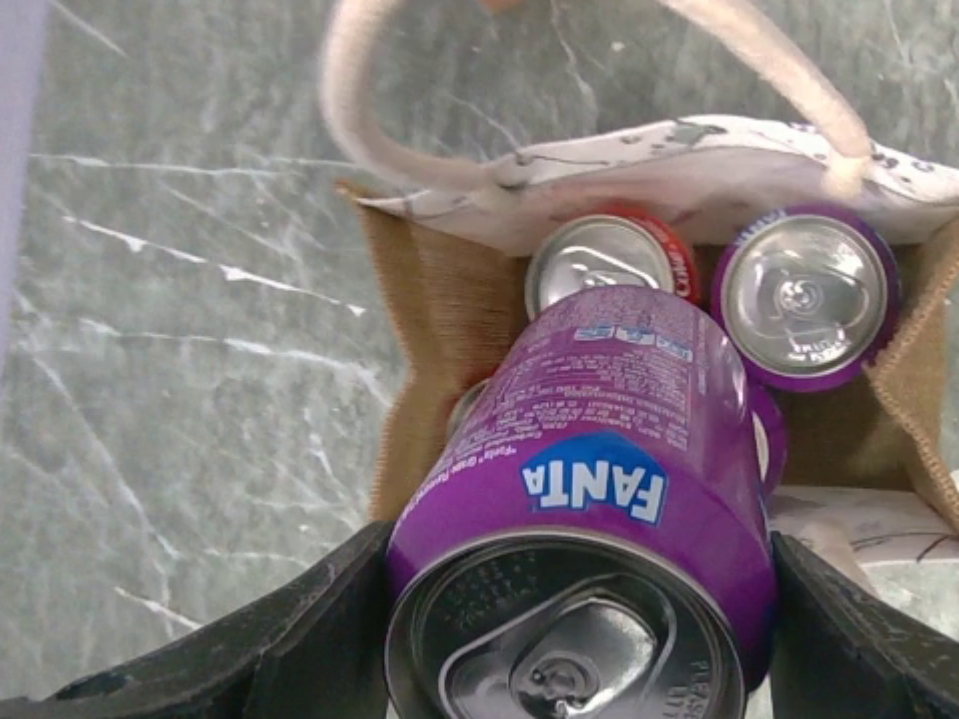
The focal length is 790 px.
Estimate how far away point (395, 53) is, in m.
0.413
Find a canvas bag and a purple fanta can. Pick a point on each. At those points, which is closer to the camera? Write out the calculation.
Canvas bag: pixel (451, 245), depth ≈ 30.4 cm
Purple fanta can: pixel (581, 569), depth ≈ 10.9 cm
Depths: 10.9 < 30.4
Closer: purple fanta can
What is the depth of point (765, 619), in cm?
12.2
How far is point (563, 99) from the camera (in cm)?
39.2
